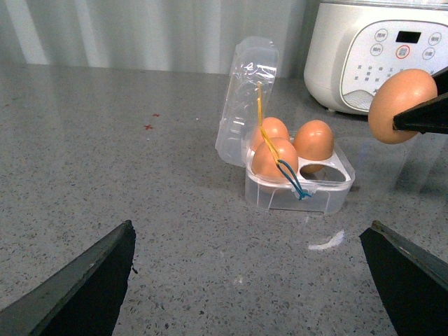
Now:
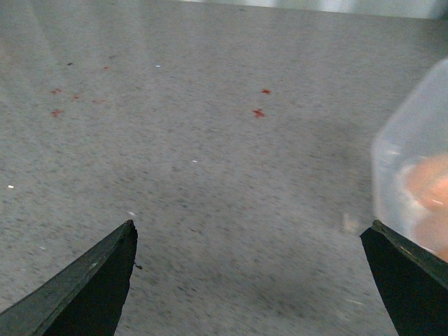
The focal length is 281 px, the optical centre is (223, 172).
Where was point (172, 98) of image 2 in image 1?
[71, 121]
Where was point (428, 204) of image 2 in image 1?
[255, 145]
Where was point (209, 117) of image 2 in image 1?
[104, 131]
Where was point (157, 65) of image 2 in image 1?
[61, 102]
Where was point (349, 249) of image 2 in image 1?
[213, 195]
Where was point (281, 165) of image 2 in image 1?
[163, 154]
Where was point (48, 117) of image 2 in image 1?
out of view
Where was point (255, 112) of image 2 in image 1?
[145, 126]
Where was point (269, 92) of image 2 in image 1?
[159, 115]
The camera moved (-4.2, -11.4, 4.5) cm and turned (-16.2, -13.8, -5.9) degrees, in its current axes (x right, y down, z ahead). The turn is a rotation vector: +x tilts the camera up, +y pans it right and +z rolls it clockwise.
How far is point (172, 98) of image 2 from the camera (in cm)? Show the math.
In image 1: (71, 121)
Lens distortion: small
Without the rotation = (71, 121) rotated by (16.2, 13.8, 5.9) degrees = (150, 29)
Shift in y = 29 - 98 = -69 px
Pixels from centre = 29 - 172 = -143 px
Depth = (focal length * move down - pixels from centre * move ahead) / shift = (281 * (-11.4) - (-143) * 4.5) / (-69) = (-3203.4 - (-643.5)) / (-69) = -2559.9 / (-69) = 37.1 cm
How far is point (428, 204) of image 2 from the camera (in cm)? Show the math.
In image 1: (255, 145)
Lens distortion: small
Without the rotation = (255, 145) rotated by (16.2, 13.8, 5.9) degrees = (340, 63)
Shift in y = 63 - 204 = -141 px
Pixels from centre = 63 - 172 = -109 px
Depth = (focal length * move down - pixels from centre * move ahead) / shift = (281 * (-11.4) - (-109) * 4.5) / (-141) = (-3203.4 - (-490.5)) / (-141) = -2712.9 / (-141) = 19.2 cm
